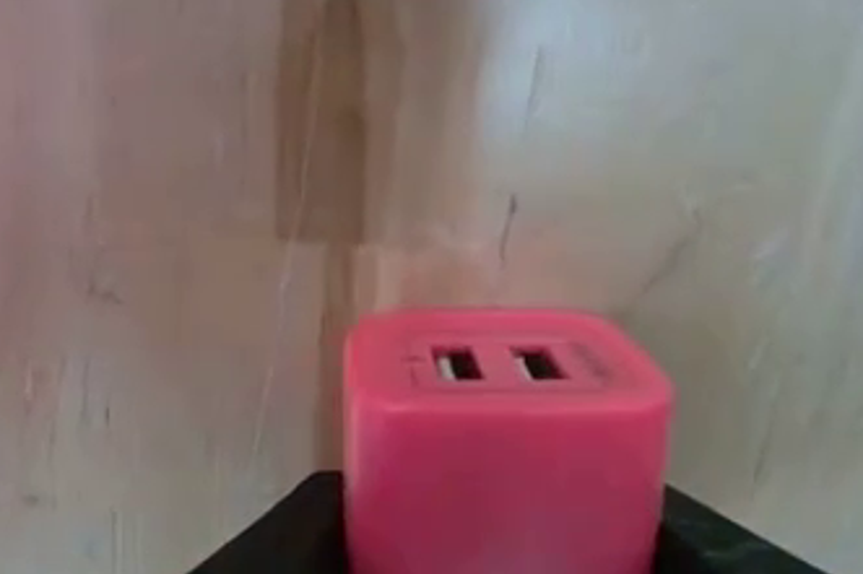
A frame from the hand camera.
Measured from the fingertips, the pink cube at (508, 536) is 2.5 cm away.
